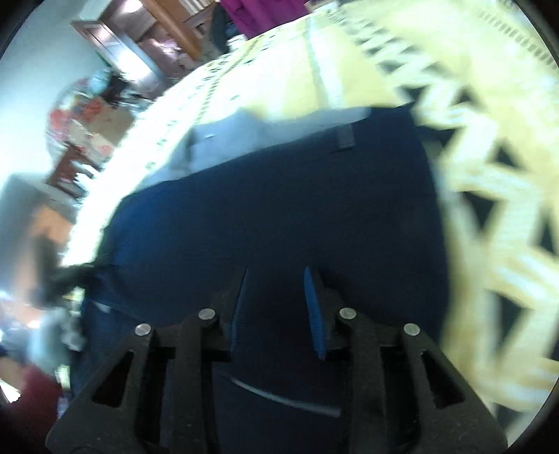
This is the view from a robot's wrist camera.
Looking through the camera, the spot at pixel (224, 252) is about 165 mm away.
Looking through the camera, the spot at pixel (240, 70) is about 446 mm away.
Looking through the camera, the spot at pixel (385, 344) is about 63 mm away.
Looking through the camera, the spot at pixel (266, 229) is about 156 mm away.
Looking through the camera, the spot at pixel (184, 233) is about 198 mm away.
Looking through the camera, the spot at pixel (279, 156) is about 189 mm away.
